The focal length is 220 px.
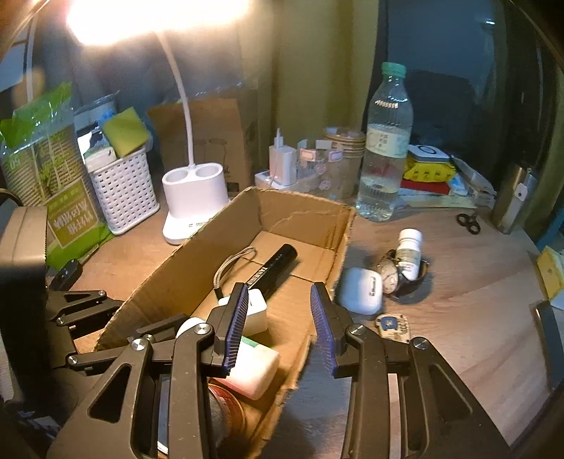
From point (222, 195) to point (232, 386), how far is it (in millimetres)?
249

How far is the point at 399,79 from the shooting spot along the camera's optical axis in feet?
0.629

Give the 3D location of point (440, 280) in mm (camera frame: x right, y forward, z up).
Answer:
(209, 218, -64)

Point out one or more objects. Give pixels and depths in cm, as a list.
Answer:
- flashlight (273, 268): 22.0 cm
- charger (255, 313): 15.7 cm
- cardboard box (176, 275): 17.1 cm

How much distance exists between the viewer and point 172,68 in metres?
0.164

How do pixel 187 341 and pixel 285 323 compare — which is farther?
pixel 285 323

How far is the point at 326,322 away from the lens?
83mm

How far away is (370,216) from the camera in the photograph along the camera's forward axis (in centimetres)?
31.3

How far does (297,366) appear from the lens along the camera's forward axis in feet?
0.345

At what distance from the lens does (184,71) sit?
298mm

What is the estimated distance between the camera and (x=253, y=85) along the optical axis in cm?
33.7

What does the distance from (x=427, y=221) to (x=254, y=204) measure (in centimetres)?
28.9

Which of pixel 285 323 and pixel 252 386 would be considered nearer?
pixel 252 386

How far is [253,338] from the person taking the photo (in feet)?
0.585

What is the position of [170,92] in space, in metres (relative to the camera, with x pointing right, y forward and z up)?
(-0.214, 0.325, 0.274)

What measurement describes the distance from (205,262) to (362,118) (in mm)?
393

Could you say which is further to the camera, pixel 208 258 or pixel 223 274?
pixel 223 274

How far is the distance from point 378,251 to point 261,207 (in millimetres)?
163
